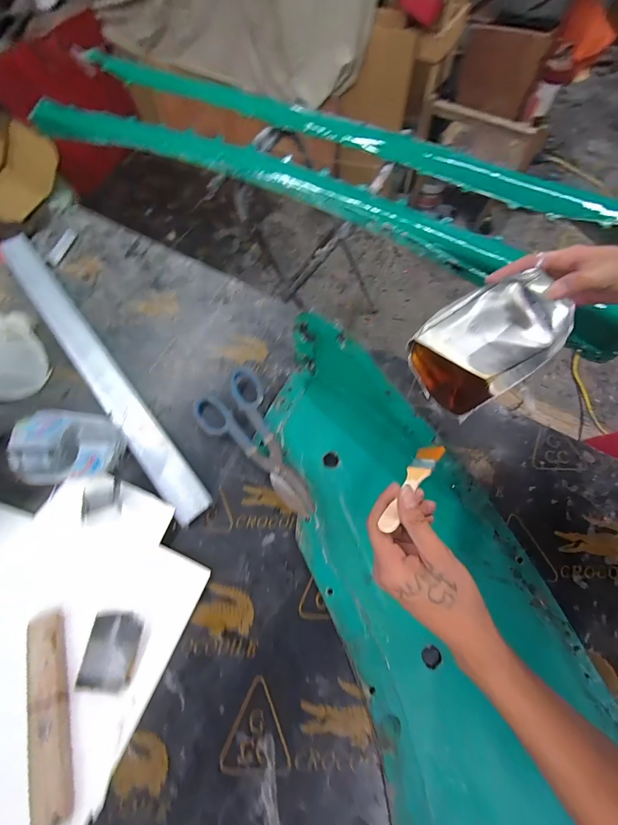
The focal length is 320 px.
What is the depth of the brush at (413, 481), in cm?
34.1
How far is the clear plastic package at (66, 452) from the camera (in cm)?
43.7
